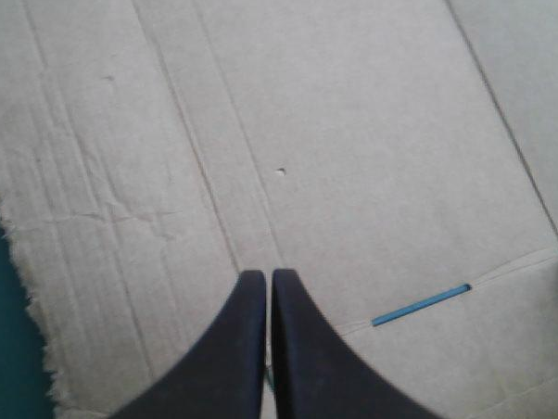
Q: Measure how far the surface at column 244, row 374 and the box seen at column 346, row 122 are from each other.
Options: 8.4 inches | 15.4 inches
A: 8.4 inches
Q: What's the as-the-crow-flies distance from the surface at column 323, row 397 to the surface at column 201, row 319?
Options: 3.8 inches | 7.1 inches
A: 7.1 inches
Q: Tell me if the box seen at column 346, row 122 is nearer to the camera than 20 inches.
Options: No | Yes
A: Yes
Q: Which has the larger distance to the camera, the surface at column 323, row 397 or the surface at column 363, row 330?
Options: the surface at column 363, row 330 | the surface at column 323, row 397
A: the surface at column 363, row 330
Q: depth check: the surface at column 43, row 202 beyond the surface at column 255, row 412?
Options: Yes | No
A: Yes
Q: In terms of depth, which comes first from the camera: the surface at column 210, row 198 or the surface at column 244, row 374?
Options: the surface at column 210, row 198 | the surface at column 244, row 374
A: the surface at column 244, row 374
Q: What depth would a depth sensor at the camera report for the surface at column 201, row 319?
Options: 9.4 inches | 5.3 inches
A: 9.4 inches
